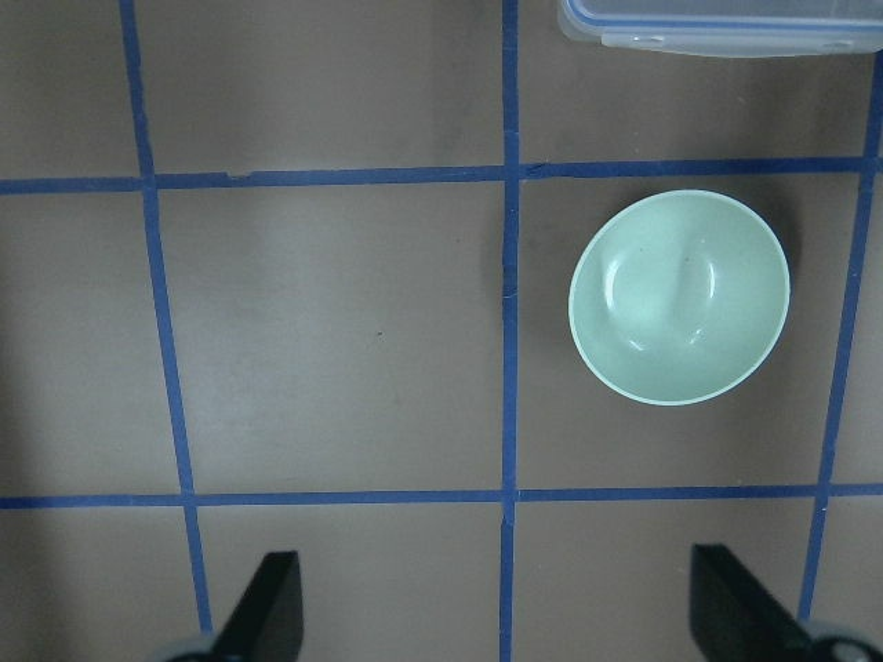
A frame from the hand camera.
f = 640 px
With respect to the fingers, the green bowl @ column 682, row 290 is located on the right.
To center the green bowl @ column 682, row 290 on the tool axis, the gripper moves 6.0 in right and 2.1 in up.
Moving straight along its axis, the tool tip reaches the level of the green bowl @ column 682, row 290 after 11.5 in.
